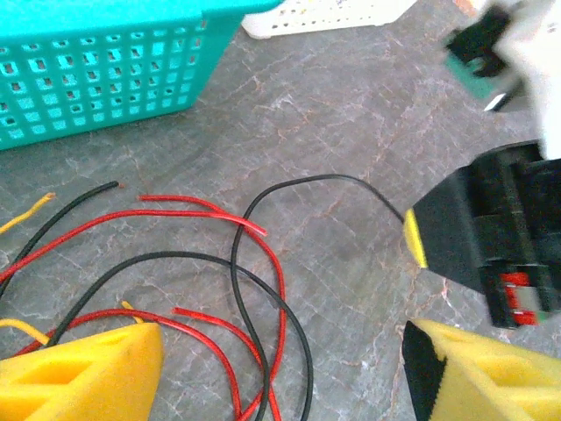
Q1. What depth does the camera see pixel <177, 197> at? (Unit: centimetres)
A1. 21.3 cm

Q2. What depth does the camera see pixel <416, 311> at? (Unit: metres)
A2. 0.226 m

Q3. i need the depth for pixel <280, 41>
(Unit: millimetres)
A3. 320 mm

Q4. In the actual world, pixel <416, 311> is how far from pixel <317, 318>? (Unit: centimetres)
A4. 7.1 cm

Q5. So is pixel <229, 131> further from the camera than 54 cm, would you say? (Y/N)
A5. N

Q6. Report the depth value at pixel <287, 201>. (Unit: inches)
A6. 9.4 in

